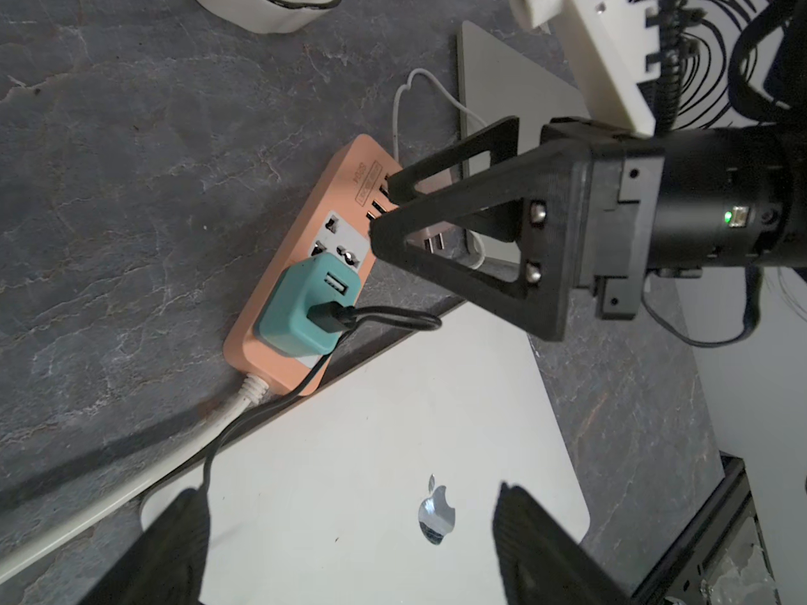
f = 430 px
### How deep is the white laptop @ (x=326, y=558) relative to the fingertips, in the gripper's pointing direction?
7.9 centimetres

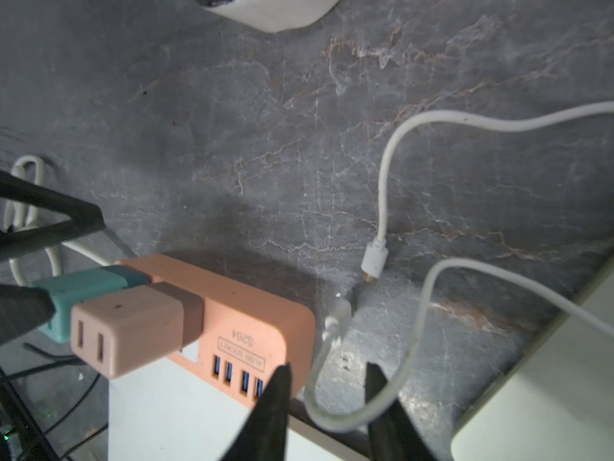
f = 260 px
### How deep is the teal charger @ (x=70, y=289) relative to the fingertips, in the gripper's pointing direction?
4.8 centimetres

